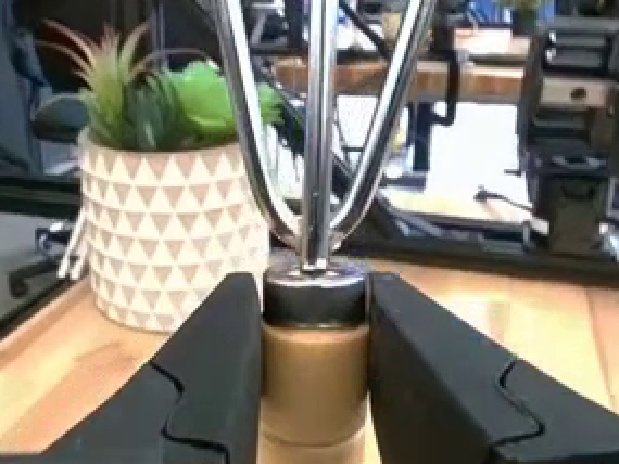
Does the gap between the lens and the point at (361, 395) exceed 200 millimetres?
[a] No
[b] Yes
[a]
Does the gap between the lens and the point at (18, 341) exceed 870 millimetres?
[a] No
[b] Yes
[a]
Does the gap between the lens and the point at (379, 317) exceed 50 millimetres?
[a] No
[b] Yes
[b]
